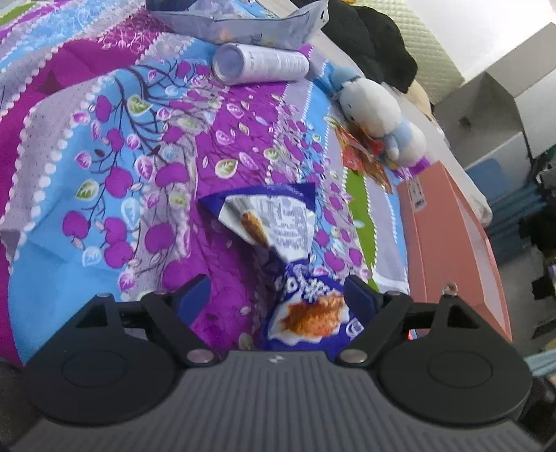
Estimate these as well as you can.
The real-world distance between the surface at (354, 236) and the surface at (441, 120) is approximately 226.6 cm.
The range from the camera to the surface at (341, 156) is 40.6 cm.
Of the surface at (305, 58) and the surface at (452, 287), the one nearer the lens is the surface at (452, 287).
From the lens, the surface at (418, 121) is about 82.2 cm away.
